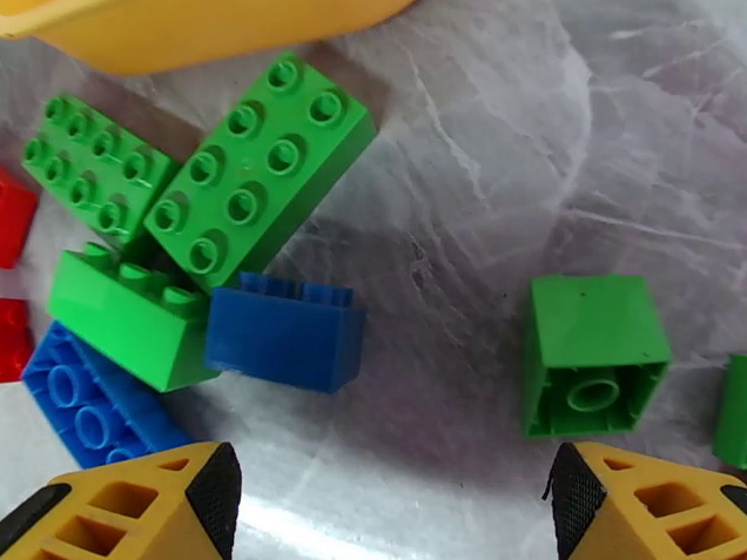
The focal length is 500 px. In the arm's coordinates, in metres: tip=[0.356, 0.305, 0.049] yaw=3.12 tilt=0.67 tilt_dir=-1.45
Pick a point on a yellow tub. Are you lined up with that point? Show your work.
Yellow tub: pixel (261, 0)
Going straight down, the gripper lands at: (415, 428)
Gap right in the picture ≈ -0.033 m
Gap up in the picture ≈ 0.107 m
Picture right, in the arm's axes = (cos(yaw), sin(yaw)) = (cos(3.12), sin(3.12)) = (-1.000, 0.022)
Picture up, in the arm's axes = (-sin(yaw), cos(yaw)) = (-0.022, -1.000)
Move = gap right * picture right + gap up * picture up = -0.033 * (-1.000, 0.022) + 0.107 * (-0.022, -1.000) = (0.031, -0.108) m
Goal = tip + move = (0.356, 0.305) + (0.031, -0.108) = (0.387, 0.197) m
Length of the move = sqrt(0.031^2 + (-0.108)^2) = 0.112 m
Lined up (within 0.02 m)? 0.112 >= 0.02, so no
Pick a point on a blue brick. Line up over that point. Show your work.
Blue brick: pixel (285, 337)
Going straight down, the gripper lands at: (415, 428)
Gap right in the picture ≈ -0.026 m
Gap up in the picture ≈ 0.027 m
Picture right, in the arm's axes = (cos(yaw), sin(yaw)) = (cos(3.12), sin(3.12)) = (-1.000, 0.022)
Picture up, in the arm's axes = (-sin(yaw), cos(yaw)) = (-0.022, -1.000)
Move = gap right * picture right + gap up * picture up = -0.026 * (-1.000, 0.022) + 0.027 * (-0.022, -1.000) = (0.025, -0.028) m
Goal = tip + move = (0.356, 0.305) + (0.025, -0.028) = (0.381, 0.277) m
Length of the move = sqrt(0.025^2 + (-0.028)^2) = 0.038 m
Lined up to begin with (within 0.02 m)? 0.038 >= 0.02, so no
